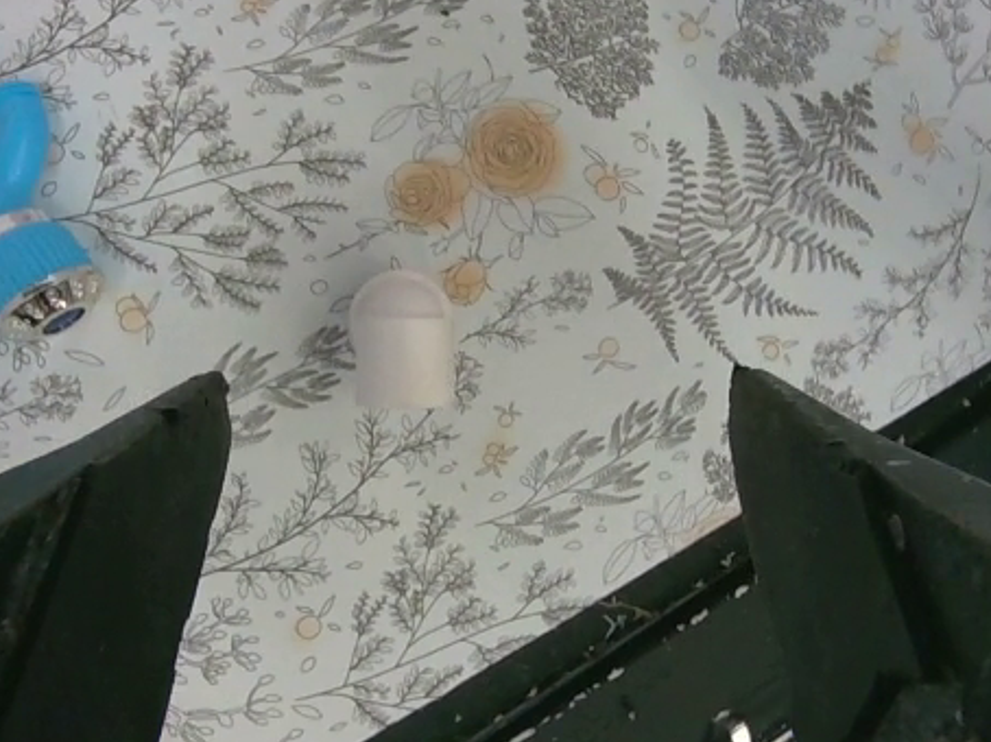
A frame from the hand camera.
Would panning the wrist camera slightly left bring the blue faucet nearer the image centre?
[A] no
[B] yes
[B]
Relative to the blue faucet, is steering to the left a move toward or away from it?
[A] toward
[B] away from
[A]
